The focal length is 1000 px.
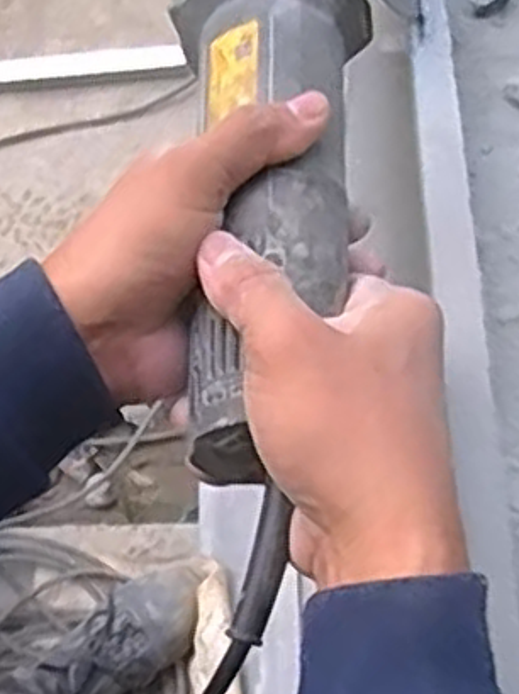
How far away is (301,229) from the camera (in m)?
0.352

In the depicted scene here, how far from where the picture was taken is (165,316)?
353 mm

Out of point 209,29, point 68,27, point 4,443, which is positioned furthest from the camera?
point 68,27

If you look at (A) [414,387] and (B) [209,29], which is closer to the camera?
(A) [414,387]

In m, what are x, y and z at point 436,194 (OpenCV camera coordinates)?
(0.070, -0.060, 0.407)

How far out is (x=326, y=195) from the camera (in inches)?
14.21

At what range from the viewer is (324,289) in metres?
0.345

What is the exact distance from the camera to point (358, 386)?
295 mm

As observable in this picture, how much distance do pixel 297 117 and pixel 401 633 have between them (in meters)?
0.180

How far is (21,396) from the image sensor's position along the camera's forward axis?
0.340 metres

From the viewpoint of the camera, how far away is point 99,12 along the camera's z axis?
1.722 metres

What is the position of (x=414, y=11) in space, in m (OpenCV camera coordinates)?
(0.065, -0.141, 0.441)

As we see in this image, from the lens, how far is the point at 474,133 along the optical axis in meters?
0.458

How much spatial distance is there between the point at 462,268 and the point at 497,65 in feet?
0.410

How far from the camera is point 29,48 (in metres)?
1.727

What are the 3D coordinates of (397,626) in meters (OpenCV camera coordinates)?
(0.038, 0.076, 0.269)

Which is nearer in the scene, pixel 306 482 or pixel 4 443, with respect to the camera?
pixel 306 482

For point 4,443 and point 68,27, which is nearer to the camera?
point 4,443

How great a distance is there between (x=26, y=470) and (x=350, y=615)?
135 mm

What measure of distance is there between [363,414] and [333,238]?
8.8 cm

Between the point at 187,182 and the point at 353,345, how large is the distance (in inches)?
3.30

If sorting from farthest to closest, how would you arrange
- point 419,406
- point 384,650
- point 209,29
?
point 209,29 > point 419,406 > point 384,650
